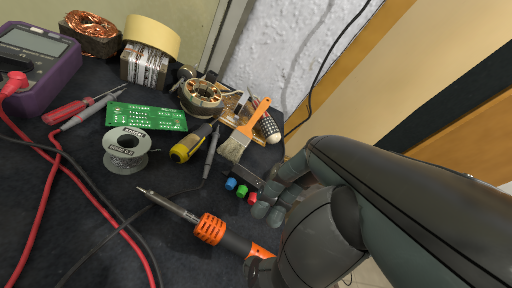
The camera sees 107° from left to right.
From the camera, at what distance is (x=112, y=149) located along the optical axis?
18.6 cm

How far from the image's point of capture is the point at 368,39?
403 millimetres

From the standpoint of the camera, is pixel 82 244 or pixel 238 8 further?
pixel 238 8

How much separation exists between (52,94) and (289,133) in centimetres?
45.9

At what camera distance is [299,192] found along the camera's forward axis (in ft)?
0.651

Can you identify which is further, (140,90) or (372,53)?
(372,53)

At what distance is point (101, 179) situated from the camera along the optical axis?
0.195m

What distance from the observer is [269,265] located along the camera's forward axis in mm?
120

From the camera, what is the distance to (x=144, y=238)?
0.181 metres

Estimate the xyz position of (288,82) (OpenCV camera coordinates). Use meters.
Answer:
(0.082, -0.154, 0.479)

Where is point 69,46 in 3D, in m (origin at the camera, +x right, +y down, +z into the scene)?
(-0.241, -0.126, 0.247)

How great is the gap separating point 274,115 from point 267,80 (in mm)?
97

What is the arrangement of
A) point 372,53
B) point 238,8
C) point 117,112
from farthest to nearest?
1. point 372,53
2. point 238,8
3. point 117,112

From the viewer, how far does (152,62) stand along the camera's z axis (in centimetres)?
28.6

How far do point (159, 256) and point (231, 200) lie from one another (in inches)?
3.87

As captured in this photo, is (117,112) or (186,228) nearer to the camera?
(186,228)

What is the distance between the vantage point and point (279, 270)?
104 millimetres

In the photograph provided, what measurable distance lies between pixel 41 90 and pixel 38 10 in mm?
367

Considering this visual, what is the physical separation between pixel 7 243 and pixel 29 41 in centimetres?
22.5

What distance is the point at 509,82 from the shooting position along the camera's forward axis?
46.0cm

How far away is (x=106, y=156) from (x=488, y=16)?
2.253 feet

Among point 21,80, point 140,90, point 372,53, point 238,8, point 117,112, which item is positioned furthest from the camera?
point 372,53

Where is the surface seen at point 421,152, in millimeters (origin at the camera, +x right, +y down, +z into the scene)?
(545, 28, 628)
